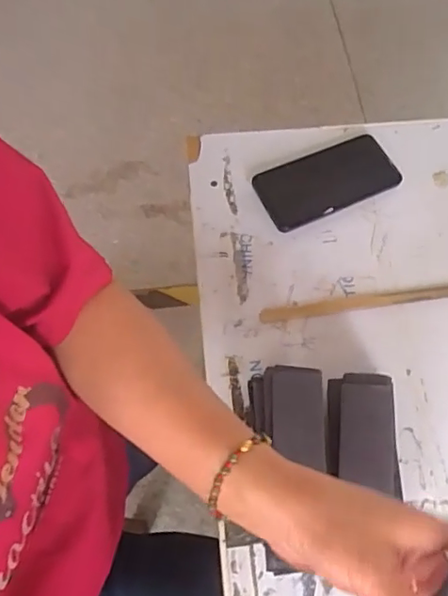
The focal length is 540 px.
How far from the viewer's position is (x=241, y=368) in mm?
545

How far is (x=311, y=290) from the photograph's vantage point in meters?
0.575

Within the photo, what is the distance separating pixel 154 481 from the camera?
1246mm

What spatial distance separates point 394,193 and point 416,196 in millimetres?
26

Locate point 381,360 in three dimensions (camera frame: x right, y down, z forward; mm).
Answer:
(161, 62, 547)

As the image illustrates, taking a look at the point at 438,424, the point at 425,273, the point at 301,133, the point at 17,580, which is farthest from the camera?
the point at 301,133

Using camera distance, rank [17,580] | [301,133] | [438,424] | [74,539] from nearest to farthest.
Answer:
[17,580]
[74,539]
[438,424]
[301,133]

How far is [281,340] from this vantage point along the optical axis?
21.88 inches

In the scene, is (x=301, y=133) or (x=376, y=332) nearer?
(x=376, y=332)

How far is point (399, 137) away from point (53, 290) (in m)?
0.481

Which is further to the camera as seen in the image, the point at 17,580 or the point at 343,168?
the point at 343,168

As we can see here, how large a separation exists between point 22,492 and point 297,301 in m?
0.323

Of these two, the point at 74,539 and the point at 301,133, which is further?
the point at 301,133

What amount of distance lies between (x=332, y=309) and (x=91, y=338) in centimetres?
27.2

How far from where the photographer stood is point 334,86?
78.40 inches

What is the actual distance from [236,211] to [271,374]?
0.664 ft

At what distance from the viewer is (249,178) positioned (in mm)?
617

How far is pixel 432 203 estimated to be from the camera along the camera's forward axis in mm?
616

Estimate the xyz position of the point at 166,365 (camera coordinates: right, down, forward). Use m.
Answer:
(-0.039, 0.046, 0.384)

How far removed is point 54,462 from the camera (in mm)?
396

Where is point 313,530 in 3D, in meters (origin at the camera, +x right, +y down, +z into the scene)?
(0.051, 0.129, 0.312)

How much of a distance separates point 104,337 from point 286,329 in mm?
227

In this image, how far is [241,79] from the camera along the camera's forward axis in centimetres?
211.9
